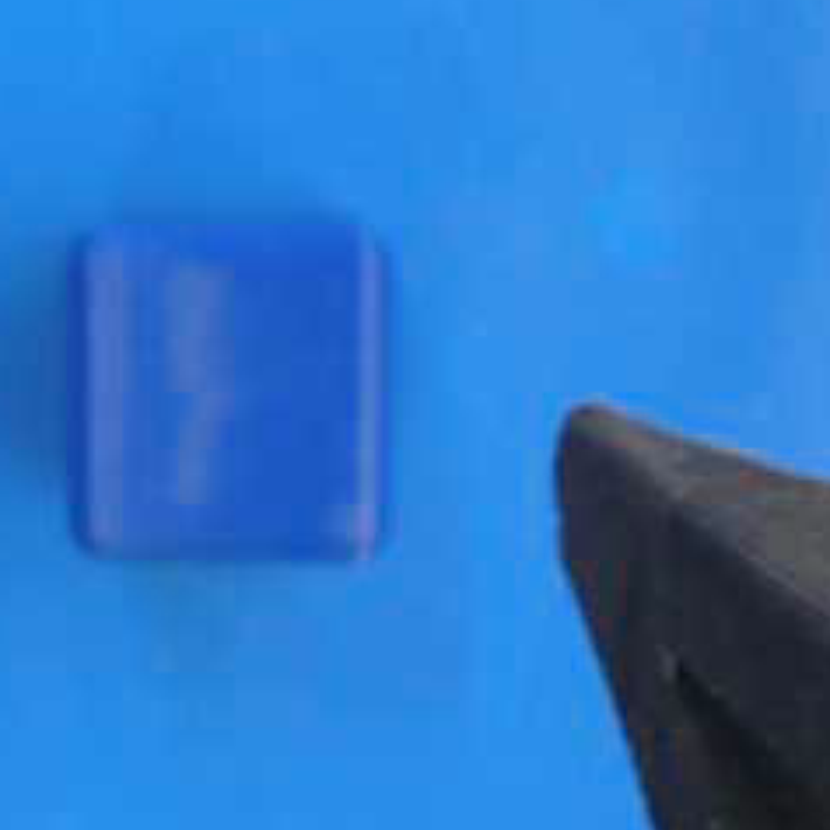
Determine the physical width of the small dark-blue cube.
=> The width of the small dark-blue cube is 1.5 inches.
